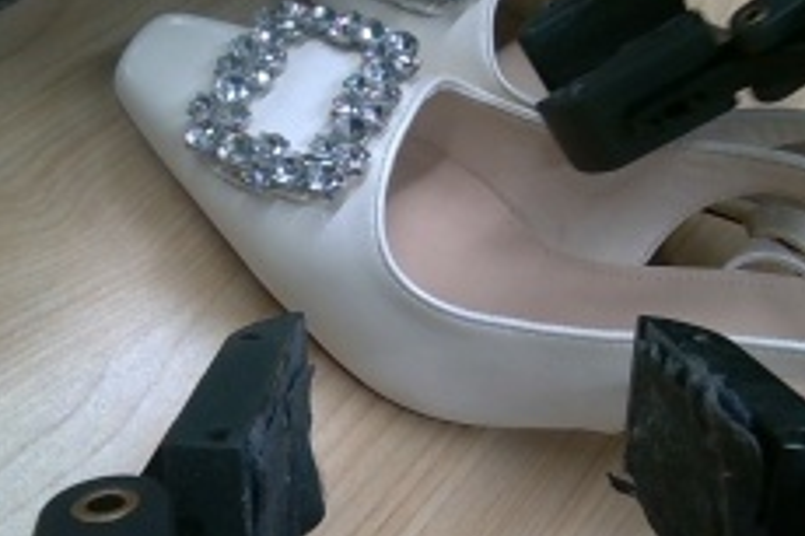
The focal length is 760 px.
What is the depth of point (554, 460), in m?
0.210
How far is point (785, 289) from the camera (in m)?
0.191
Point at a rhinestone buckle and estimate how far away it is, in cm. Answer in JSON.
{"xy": [253, 159], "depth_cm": 16.5}
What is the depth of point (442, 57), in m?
0.199
